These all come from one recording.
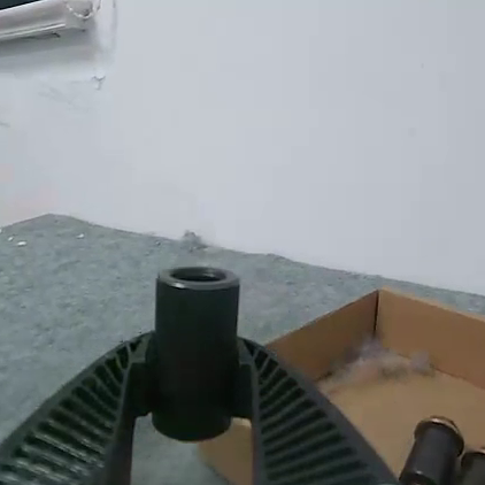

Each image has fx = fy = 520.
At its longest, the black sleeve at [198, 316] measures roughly 39 millimeters.
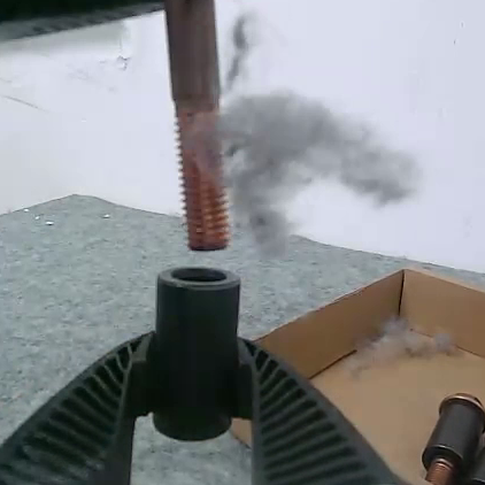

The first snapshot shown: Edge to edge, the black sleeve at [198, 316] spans 19 millimeters.
